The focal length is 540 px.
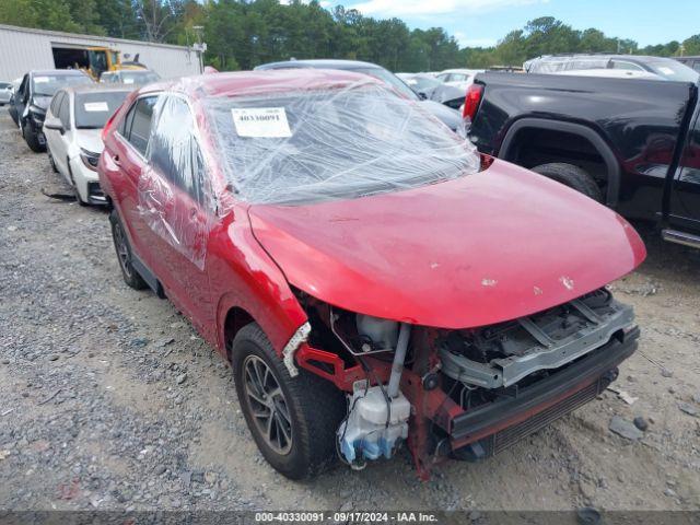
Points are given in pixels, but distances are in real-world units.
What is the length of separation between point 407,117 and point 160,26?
83.4m

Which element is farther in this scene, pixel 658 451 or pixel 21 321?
pixel 21 321

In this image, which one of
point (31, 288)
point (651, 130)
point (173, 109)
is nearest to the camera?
point (173, 109)

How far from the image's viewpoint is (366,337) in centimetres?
217

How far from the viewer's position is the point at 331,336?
2262 mm

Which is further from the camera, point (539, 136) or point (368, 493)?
point (539, 136)

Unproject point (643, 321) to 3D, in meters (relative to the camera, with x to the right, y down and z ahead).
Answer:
(2.10, 0.42, 3.85)

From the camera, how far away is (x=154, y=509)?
7.89 ft

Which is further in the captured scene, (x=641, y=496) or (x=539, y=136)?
(x=539, y=136)

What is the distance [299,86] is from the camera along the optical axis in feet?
10.8

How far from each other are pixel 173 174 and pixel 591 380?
7.79ft

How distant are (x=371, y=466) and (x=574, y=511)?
913 millimetres

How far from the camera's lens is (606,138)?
421cm

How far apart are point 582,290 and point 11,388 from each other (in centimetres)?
329

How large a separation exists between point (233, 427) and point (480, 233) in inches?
66.1

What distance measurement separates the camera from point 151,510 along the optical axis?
2.40m

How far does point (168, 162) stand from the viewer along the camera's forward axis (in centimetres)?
312

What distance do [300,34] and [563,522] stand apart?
247 ft

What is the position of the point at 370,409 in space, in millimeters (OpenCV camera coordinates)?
(76, 553, 2020)

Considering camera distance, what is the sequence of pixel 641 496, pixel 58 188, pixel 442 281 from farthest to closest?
pixel 58 188 > pixel 641 496 > pixel 442 281

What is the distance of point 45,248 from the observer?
5688 mm

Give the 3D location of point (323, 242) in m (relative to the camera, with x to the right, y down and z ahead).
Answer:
(-0.11, -0.08, 2.15)

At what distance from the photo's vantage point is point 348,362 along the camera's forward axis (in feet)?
7.22
